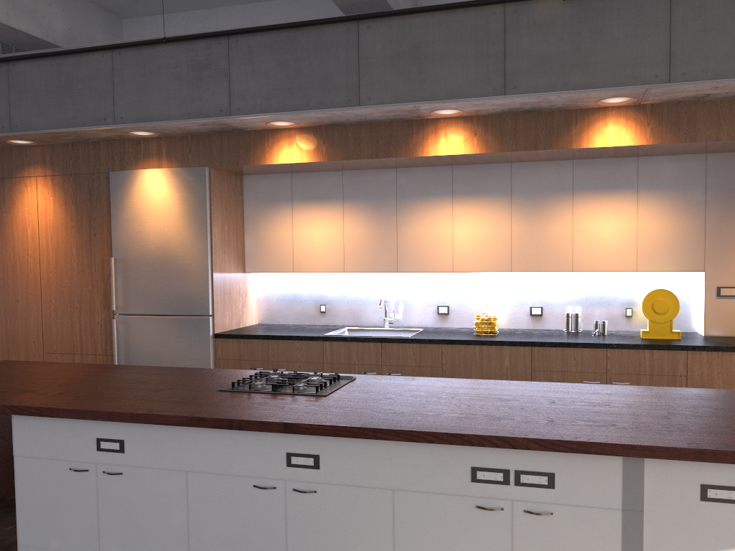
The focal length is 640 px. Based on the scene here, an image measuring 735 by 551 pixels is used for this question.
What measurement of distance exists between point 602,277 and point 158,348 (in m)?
3.79

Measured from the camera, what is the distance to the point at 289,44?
453 cm

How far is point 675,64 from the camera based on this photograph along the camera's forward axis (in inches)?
153

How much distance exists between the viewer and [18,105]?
17.0 ft

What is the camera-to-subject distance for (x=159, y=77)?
4819 millimetres

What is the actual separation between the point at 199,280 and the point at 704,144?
13.1 ft

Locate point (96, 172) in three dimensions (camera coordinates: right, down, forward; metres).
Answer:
(-2.62, -1.03, 5.59)

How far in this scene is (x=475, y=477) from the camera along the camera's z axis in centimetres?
270

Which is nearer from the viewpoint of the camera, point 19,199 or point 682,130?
point 682,130

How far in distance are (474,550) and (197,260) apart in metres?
3.55

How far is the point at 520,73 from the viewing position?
4.13m

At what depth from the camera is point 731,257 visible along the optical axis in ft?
15.8

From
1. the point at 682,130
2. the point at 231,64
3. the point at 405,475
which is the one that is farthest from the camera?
the point at 231,64

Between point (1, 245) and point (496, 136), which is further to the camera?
point (1, 245)

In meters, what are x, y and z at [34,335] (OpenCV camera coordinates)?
(-3.32, 0.42, 5.86)

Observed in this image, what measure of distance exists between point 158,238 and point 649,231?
4005mm

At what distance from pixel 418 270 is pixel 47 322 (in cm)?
343

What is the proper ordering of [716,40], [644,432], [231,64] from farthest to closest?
[231,64] → [716,40] → [644,432]

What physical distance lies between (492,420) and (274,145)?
325cm

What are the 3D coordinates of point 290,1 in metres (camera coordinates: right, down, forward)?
(-0.92, -2.55, 5.62)

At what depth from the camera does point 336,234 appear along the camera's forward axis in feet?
18.4

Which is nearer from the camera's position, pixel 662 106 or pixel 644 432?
pixel 644 432

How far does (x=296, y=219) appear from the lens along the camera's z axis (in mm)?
5709
